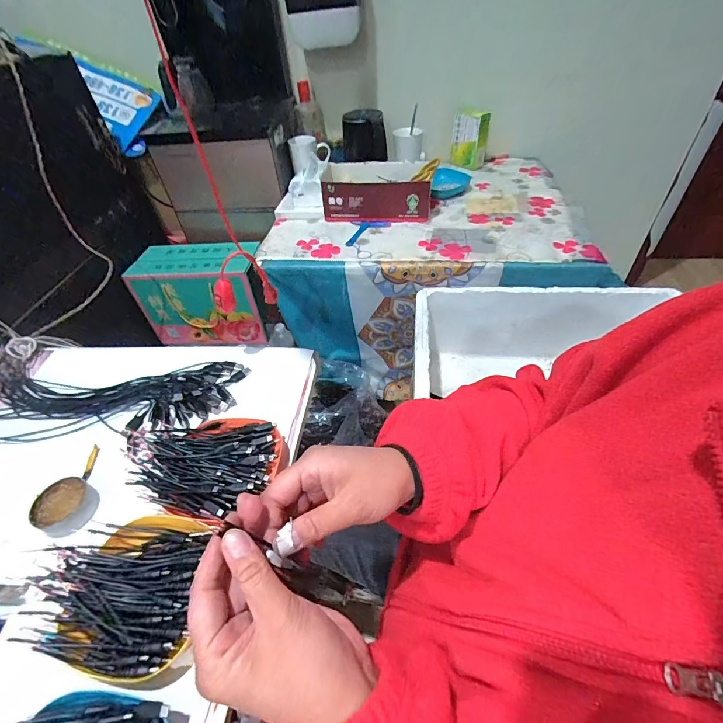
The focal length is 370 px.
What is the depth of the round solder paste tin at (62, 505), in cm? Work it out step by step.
Endpoints: (33, 501), (86, 501)
Actual size: about 6.5 cm
Size in pixels = 86 - 33 = 53 px
Distance from the camera = focal length * actual size / size in pixels = 370 * 6.5 / 53 = 45.4 cm
